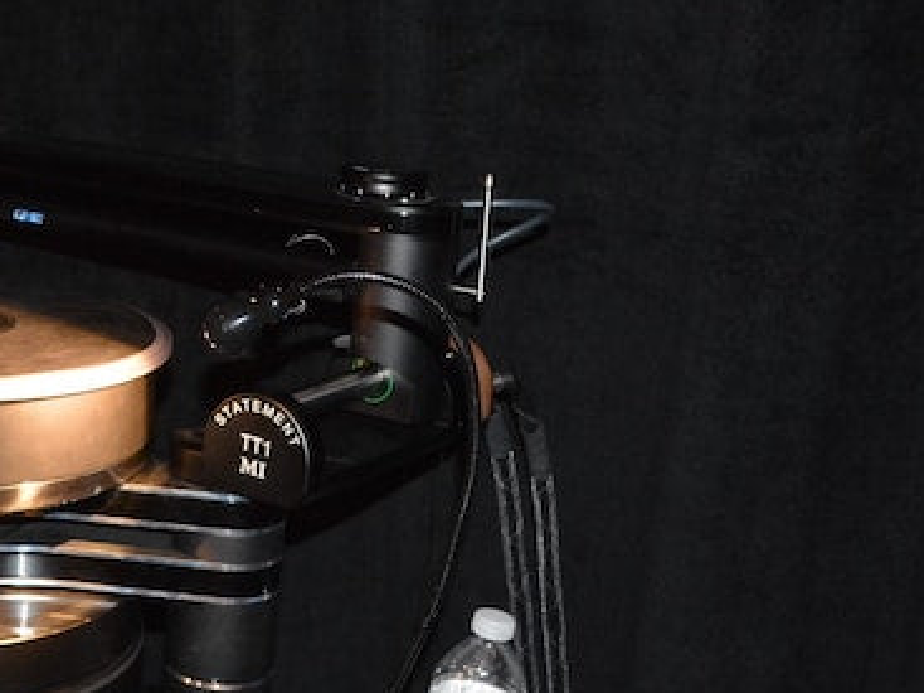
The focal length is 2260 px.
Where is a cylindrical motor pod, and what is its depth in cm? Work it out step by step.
Location: (391, 306)
Endpoints: (396, 172), (409, 419)
Size in the image = sqrt((409 - 396)^2 + (419 - 172)^2) = 247 px
Actual size ≈ 15.5 cm
Depth = focal length * actual size / size in the image = 2260 * 15.5 / 247 = 141.8 cm
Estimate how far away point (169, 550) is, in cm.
143.2
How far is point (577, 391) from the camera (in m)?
1.68
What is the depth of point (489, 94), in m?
1.66
